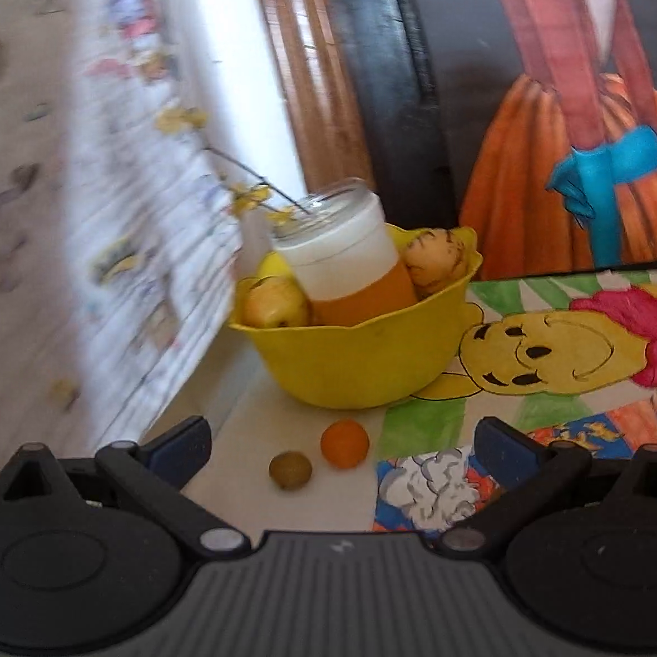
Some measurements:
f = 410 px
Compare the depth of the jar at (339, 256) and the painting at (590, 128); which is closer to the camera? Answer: I'd say the jar.
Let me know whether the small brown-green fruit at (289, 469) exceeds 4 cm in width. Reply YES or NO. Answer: NO.
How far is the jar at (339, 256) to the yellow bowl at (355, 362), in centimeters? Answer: It's about 7.3 cm.
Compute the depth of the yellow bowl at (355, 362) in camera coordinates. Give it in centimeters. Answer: 27.3 cm or so.
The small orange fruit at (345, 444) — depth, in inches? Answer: The depth is 10.6 in.
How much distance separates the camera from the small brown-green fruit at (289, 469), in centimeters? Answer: It's roughly 26.1 cm from the lens.
